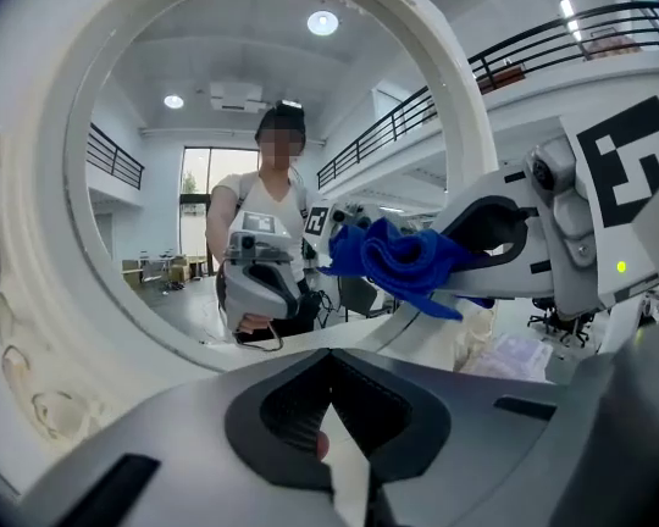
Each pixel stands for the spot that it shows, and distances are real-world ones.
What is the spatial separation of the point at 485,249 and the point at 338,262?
5.42 inches

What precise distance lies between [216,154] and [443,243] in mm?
7278

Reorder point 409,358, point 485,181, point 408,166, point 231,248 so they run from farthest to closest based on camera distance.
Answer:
point 408,166 → point 231,248 → point 409,358 → point 485,181

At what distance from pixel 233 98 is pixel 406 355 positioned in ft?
21.477

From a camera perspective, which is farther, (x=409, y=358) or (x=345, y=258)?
(x=409, y=358)

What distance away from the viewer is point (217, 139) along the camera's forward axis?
16.006 feet

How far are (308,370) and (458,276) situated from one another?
118 millimetres

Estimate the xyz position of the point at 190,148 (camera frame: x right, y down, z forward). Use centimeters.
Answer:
(-456.1, -377.9, 458.1)

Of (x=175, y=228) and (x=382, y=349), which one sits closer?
(x=382, y=349)

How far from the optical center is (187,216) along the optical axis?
5021mm

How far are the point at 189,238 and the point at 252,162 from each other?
3.355m

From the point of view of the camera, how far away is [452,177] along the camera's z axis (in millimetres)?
228

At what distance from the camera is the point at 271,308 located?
18.8cm

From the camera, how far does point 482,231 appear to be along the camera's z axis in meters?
0.125

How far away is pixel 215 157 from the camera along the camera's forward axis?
507.7 centimetres

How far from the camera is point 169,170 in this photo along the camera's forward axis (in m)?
4.269

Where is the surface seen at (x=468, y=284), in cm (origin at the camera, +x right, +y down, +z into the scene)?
(9.7, 1.6, 11.2)

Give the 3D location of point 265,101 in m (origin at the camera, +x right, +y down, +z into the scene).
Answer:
(-1.886, -4.765, 4.185)

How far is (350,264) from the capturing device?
0.146m

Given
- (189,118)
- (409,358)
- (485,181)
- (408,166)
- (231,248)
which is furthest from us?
(189,118)

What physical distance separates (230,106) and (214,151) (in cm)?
163.6

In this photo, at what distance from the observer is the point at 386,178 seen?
3.657 m
